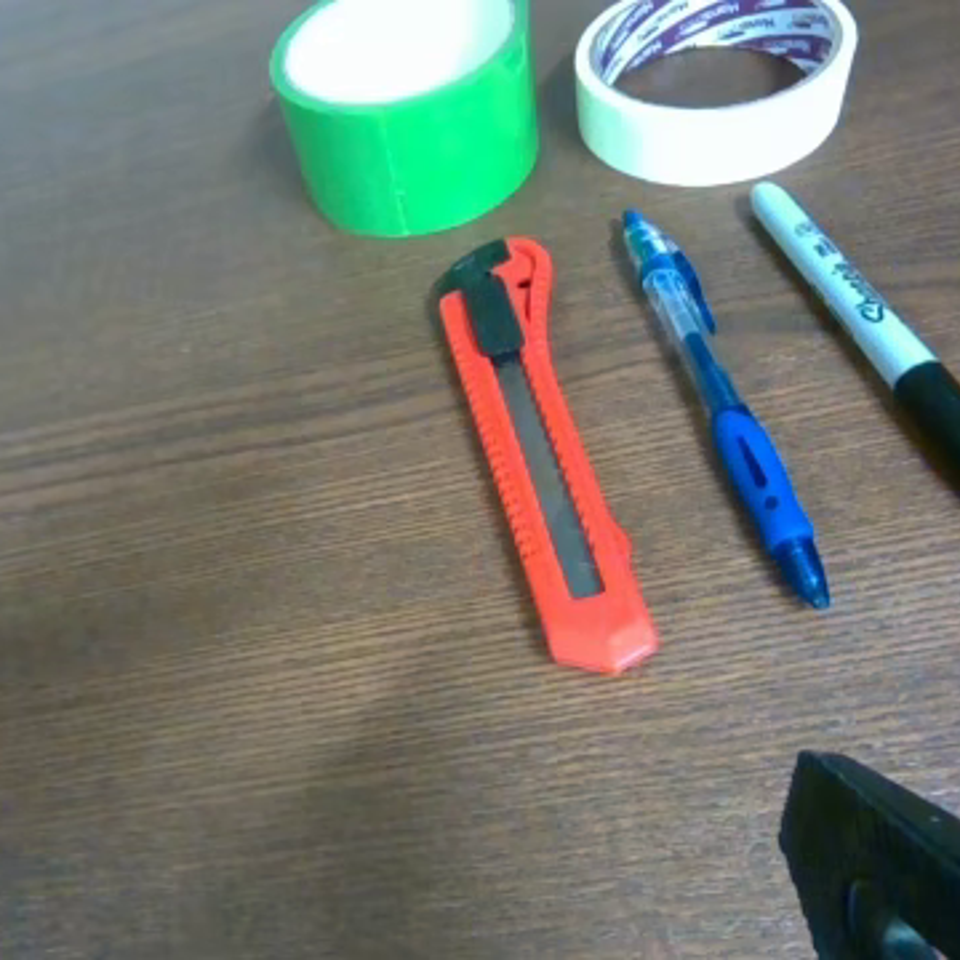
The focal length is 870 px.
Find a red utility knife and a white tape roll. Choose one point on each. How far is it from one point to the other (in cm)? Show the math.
Red utility knife: at (497, 284), depth ≈ 26.9 cm
White tape roll: at (721, 145), depth ≈ 27.9 cm
Offset across the image ≈ 8.8 cm
Depth offset = 27.9 − 26.9 = 1.0 cm
Straight-line distance = √(offset across the image² + depth offset²) = √(8.8² + 1.0²) = 8.9 cm
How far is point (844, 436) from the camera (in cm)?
22.6
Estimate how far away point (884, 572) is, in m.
0.20
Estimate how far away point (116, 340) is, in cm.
31.3
